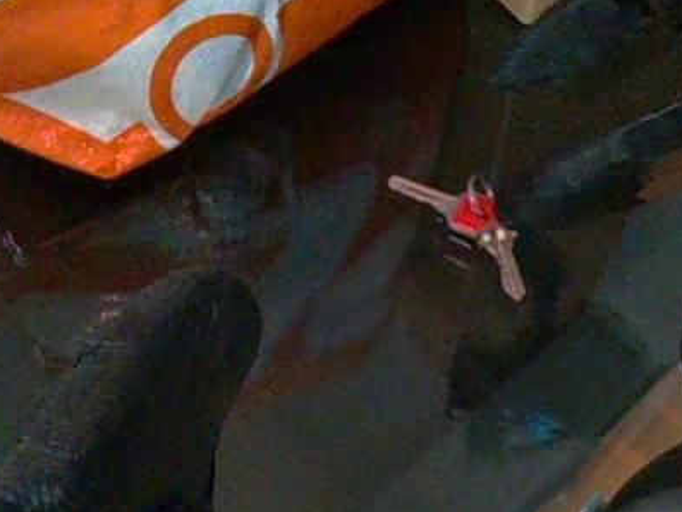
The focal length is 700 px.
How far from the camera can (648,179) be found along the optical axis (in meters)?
0.213

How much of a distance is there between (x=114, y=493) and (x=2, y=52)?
221 millimetres

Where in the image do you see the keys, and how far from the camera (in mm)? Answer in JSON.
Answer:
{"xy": [473, 210], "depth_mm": 278}

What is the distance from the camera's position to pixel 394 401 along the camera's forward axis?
9.35 inches

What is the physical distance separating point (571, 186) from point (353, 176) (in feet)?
0.317

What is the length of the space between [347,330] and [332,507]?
63 mm

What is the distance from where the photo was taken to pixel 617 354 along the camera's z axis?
0.244 metres

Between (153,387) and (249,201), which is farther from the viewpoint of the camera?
(249,201)

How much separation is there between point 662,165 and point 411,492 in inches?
5.13

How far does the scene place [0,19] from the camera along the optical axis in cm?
23.7

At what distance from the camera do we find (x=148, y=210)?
0.949 ft

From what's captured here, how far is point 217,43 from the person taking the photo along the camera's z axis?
28.2 cm

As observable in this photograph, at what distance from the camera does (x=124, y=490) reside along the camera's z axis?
0.068m

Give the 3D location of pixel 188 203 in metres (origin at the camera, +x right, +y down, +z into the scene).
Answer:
(-0.062, -0.021, 0.291)

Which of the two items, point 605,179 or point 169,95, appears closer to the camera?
point 605,179

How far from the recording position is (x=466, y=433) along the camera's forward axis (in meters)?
0.230

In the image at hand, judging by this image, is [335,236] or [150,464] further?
[335,236]

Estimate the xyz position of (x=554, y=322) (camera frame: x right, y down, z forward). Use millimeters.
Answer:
(80, 25, 252)
